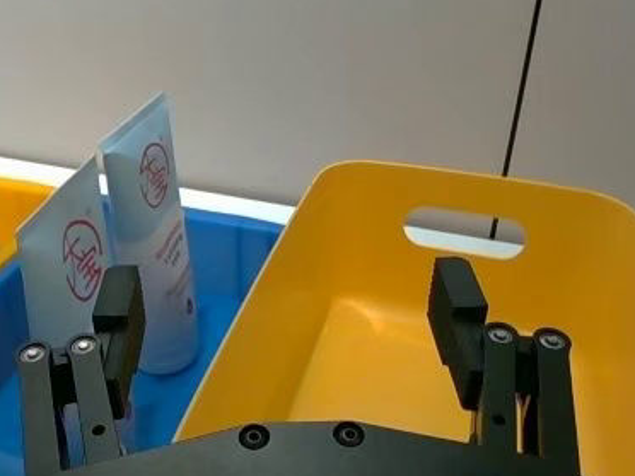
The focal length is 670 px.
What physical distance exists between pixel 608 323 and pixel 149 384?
0.276 m

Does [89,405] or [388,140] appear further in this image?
[388,140]

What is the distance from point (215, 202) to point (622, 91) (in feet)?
1.160

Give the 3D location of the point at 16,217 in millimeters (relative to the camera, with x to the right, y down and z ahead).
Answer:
(-237, -16, 509)

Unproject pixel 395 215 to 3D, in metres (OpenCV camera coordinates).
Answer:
(0.049, -0.015, 0.441)

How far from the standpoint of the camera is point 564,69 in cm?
48.7

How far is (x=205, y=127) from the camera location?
0.604 m

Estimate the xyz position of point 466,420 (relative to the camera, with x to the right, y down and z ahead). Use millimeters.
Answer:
(90, 111, 423)

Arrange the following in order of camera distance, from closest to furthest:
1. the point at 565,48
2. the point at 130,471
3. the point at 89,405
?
the point at 130,471 → the point at 89,405 → the point at 565,48

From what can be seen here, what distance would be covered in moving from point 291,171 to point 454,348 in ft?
1.493

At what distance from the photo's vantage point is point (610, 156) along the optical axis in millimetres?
518

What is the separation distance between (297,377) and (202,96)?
280 mm

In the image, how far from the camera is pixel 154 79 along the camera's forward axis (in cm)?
58.5

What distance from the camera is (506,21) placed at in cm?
47.8

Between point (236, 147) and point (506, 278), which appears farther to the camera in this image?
point (236, 147)

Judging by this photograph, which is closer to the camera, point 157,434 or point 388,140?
point 157,434

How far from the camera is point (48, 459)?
13.4cm

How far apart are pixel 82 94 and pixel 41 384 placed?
523 millimetres

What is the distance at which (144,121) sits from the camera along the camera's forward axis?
0.352 m

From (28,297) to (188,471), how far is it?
7.48 inches

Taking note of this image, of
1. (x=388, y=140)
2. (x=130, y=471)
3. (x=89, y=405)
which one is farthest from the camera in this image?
(x=388, y=140)

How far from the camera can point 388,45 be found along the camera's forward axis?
51.2cm

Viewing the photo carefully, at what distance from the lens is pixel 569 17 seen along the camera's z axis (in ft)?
1.526
